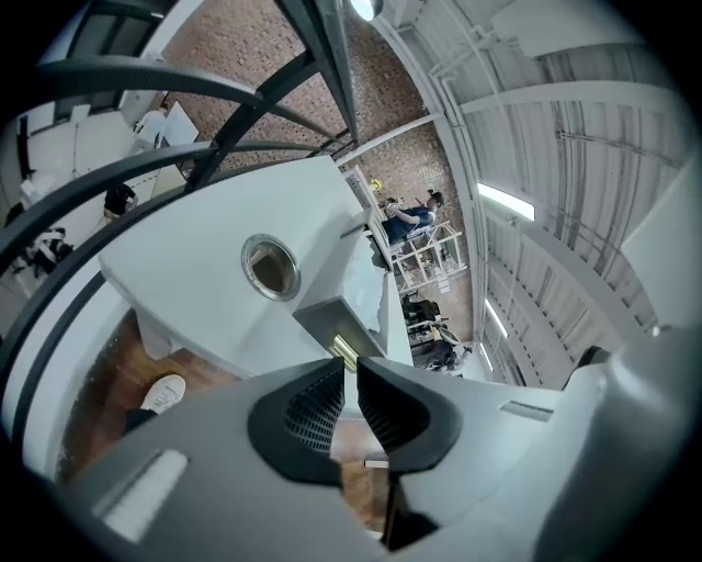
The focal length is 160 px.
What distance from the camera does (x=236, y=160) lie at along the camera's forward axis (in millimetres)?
2471

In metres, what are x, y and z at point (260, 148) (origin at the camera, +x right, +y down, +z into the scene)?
(-0.369, -0.534, 0.526)

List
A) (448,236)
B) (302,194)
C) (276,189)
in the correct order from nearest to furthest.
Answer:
(276,189), (302,194), (448,236)

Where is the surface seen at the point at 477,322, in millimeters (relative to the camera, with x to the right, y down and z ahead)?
(4504, 1535, 4950)

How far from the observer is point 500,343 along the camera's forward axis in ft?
12.347

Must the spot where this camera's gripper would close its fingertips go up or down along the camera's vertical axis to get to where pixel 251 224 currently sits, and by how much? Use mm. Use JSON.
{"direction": "up", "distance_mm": 106}

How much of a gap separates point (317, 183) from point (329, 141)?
1504mm

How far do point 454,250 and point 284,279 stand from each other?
12.828 ft

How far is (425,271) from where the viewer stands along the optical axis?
3.640m

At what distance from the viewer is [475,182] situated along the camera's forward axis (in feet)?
7.811

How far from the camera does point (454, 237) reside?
2.956 meters

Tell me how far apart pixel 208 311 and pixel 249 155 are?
3812 mm

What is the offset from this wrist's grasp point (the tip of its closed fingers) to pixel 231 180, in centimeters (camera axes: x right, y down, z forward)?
(-12.8, -15.3, 2.3)

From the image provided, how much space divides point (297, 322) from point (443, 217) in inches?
159.75

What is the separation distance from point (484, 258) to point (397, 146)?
10.531 feet

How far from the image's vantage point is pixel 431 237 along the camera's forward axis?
325.8cm

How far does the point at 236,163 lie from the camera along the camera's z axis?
2.498 metres

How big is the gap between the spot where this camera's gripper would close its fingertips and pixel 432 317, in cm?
351.4

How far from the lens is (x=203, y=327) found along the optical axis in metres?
0.080

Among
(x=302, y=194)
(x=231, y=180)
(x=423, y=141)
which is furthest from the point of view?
(x=423, y=141)

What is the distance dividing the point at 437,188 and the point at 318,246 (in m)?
3.715

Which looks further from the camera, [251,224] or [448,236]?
[448,236]

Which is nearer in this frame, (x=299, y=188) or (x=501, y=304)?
(x=299, y=188)

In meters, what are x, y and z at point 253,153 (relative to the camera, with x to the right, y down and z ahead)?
(-1.822, -2.376, 2.417)

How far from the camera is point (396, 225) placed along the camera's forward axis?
7.142 ft

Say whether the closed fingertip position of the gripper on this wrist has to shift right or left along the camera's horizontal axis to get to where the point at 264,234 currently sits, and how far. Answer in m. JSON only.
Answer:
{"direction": "left", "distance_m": 0.092}

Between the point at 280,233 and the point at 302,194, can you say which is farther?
the point at 302,194
